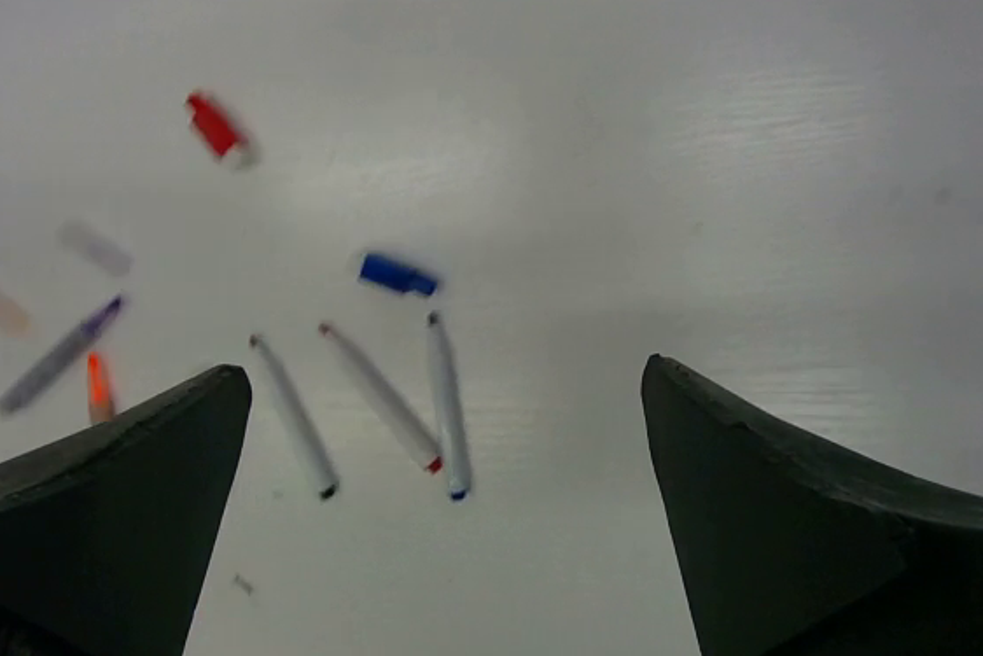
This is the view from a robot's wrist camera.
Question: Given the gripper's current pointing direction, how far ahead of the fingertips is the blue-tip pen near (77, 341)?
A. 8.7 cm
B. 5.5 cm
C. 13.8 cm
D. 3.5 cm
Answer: C.

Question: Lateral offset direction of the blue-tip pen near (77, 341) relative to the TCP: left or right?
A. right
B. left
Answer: B.

